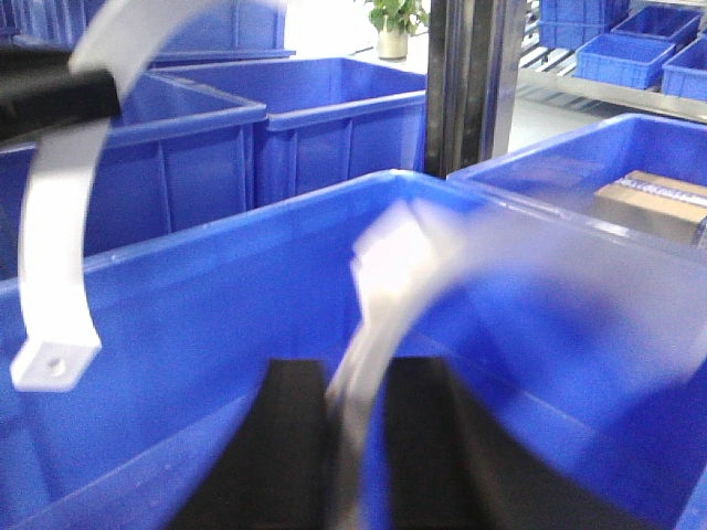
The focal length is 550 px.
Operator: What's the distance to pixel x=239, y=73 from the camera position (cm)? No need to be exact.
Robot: 89
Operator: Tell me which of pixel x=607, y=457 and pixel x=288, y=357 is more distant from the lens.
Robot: pixel x=288, y=357
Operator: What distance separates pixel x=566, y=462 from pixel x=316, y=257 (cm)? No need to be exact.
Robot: 24
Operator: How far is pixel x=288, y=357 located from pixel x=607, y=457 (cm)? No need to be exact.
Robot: 26
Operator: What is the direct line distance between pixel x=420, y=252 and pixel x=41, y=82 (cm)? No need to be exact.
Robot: 15
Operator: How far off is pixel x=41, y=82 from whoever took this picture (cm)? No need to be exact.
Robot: 20
